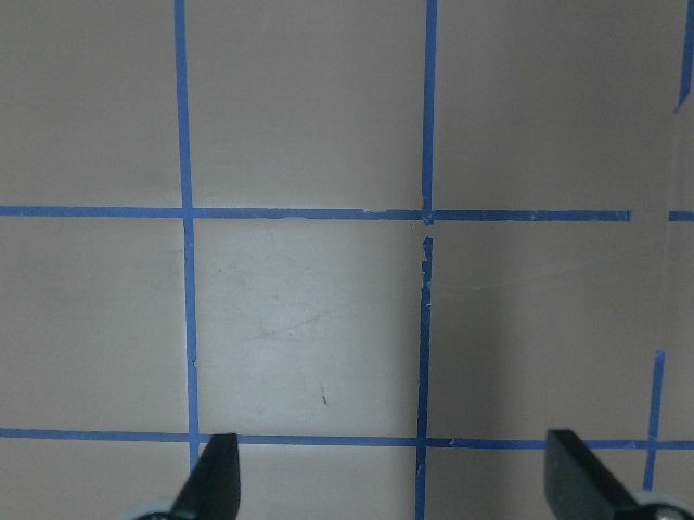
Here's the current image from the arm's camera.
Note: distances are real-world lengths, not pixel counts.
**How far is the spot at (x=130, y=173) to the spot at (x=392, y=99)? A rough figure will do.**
About 268 millimeters.

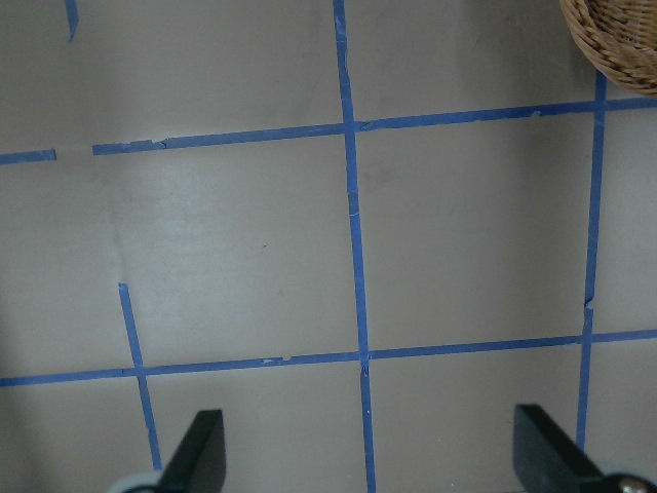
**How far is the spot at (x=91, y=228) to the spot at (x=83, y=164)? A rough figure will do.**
About 64 millimeters.

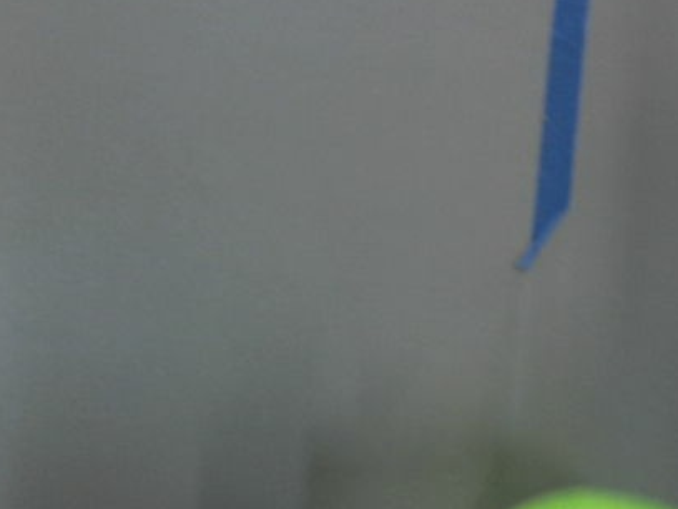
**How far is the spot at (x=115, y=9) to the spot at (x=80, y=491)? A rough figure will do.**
About 124 millimeters.

